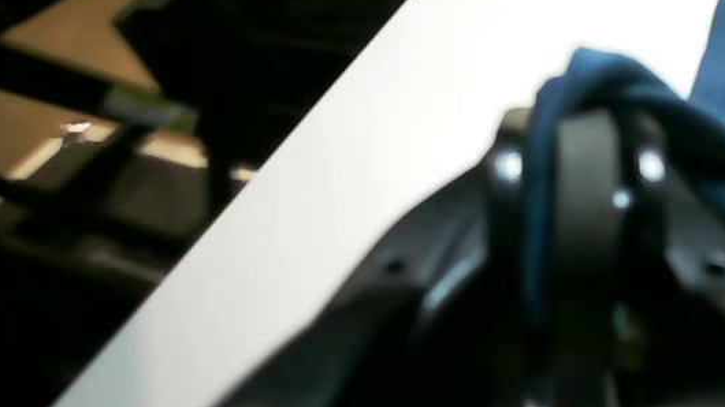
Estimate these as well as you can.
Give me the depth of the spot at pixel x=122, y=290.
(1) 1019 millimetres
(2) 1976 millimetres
(1)
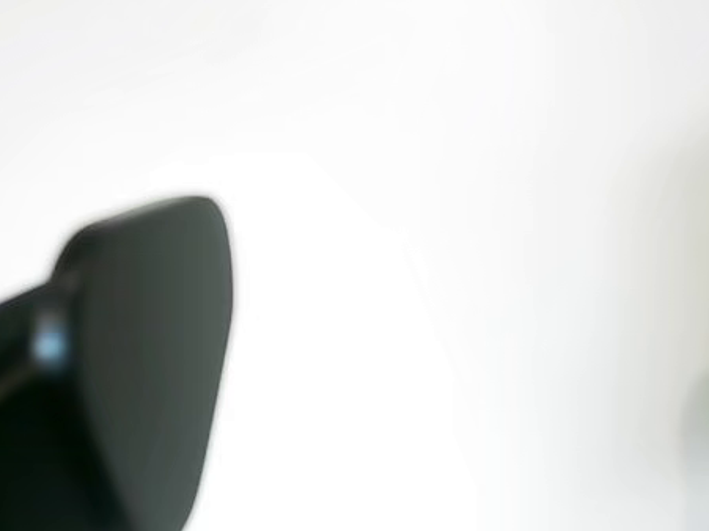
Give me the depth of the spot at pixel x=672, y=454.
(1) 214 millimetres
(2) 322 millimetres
(1)
